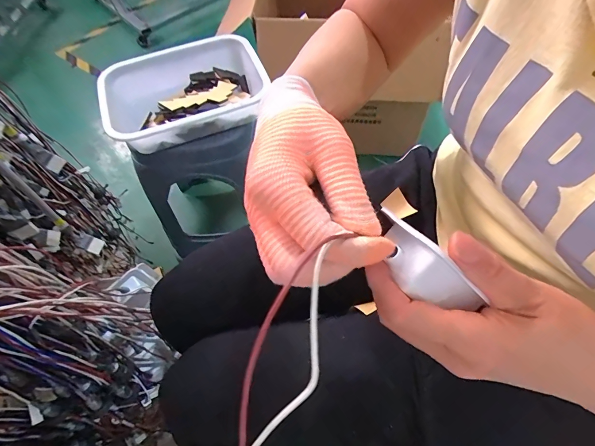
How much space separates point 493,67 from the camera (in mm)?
214

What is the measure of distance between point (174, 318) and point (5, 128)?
311mm

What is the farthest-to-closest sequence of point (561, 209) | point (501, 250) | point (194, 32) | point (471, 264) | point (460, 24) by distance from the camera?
point (194, 32)
point (501, 250)
point (460, 24)
point (561, 209)
point (471, 264)

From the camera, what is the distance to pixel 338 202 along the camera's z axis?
18.5 cm

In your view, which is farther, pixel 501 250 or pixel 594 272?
pixel 501 250

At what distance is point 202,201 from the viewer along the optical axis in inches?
46.77

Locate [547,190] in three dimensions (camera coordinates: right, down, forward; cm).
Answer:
(14.0, -1.8, 19.4)

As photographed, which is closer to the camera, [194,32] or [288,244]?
[288,244]

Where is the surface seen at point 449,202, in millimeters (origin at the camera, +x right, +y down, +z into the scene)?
(162, -22, 371)

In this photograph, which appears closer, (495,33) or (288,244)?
(288,244)

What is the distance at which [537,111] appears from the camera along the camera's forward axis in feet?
0.636

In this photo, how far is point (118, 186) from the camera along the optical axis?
1.168 metres

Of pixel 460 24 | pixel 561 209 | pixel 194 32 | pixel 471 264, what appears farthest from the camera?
pixel 194 32

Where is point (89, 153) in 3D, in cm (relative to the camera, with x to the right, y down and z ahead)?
(-73.9, -24.6, 123.3)

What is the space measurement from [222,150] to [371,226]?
0.617 m

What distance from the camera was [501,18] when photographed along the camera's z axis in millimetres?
203

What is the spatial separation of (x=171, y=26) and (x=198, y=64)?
1040mm

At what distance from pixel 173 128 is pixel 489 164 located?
1.835 ft

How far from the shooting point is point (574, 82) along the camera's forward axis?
17.9 centimetres

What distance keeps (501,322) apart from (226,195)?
1.108 m

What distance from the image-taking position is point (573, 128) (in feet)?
0.588

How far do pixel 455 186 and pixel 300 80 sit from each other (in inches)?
8.65

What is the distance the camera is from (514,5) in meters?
0.197
